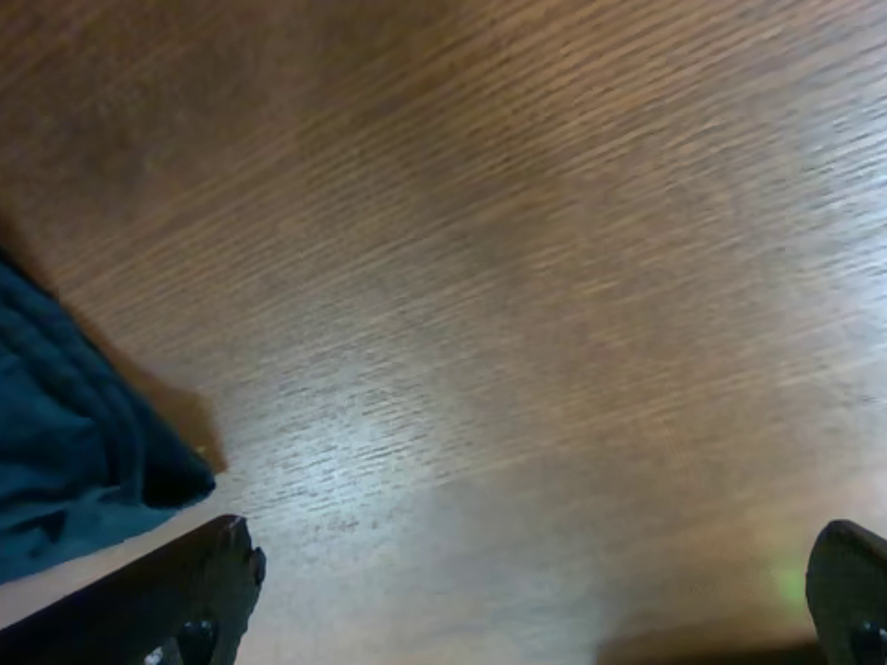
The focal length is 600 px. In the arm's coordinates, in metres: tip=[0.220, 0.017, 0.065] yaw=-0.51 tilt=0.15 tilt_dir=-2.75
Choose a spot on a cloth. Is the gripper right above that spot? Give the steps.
Cloth: at (76, 471)
Spot straight below the gripper: (561, 313)
Gap right in the image ≈ -0.172 m
Gap up in the image ≈ -0.076 m
Image right, in the arm's axes = (cos(yaw), sin(yaw)) = (cos(-0.51), sin(-0.51)) = (0.873, -0.488)
Image up, in the arm's axes = (-sin(yaw), cos(yaw)) = (0.488, 0.873)
Move = gap right × image right + gap up × image up = -0.172 × (0.873, -0.488) + (-0.076) × (0.488, 0.873) = (-0.187, 0.018) m
New position = tip + move = (0.220, 0.017) + (-0.187, 0.018) = (0.033, 0.035) m
Distance to move = √((-0.187)² + 0.018²) = 0.188 m
Lined up (within 0.02 m)? 0.188 ≥ 0.02, so no
